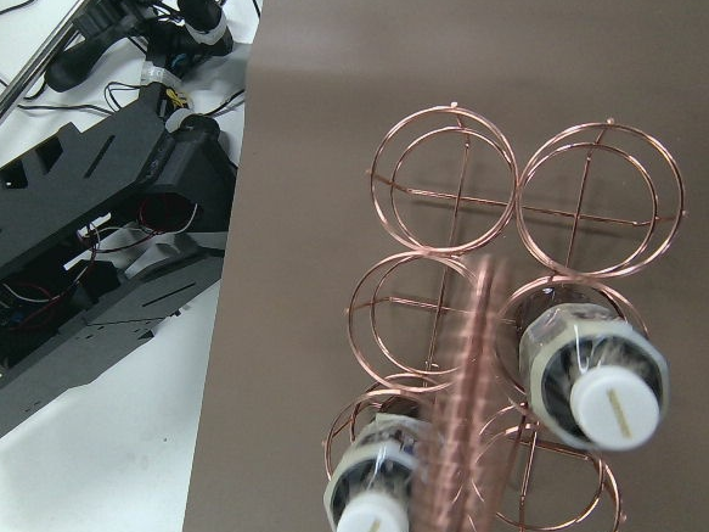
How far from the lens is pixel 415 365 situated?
1.513 feet

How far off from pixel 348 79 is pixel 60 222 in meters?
0.275

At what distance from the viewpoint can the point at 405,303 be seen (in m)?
0.465

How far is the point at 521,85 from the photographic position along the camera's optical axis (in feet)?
1.472

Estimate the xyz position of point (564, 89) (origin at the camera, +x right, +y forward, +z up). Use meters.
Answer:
(0.164, 0.440, 0.138)

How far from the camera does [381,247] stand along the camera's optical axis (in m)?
0.472

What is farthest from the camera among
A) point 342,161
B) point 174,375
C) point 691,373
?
point 174,375

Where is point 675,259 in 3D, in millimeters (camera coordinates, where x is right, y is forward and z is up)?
(238, 417, 5)

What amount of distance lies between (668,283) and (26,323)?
58.4 cm

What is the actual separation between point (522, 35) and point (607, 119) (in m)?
0.095

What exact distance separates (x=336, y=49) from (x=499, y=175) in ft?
0.582

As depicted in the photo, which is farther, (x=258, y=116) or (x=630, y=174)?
(x=258, y=116)

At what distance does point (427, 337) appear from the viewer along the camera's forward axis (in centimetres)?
46.0

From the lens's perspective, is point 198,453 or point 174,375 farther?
point 174,375

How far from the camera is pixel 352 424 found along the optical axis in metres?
0.468

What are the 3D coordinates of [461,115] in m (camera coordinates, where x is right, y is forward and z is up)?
(0.087, 0.459, 0.122)

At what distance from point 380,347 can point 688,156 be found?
27.6 centimetres

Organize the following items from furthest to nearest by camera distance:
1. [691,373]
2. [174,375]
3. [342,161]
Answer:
[174,375] → [342,161] → [691,373]

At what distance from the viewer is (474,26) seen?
0.459 metres

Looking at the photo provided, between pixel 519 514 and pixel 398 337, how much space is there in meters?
0.164

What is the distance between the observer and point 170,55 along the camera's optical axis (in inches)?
24.02

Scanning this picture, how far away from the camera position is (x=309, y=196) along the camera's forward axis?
1.603ft

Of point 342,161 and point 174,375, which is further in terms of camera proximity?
point 174,375
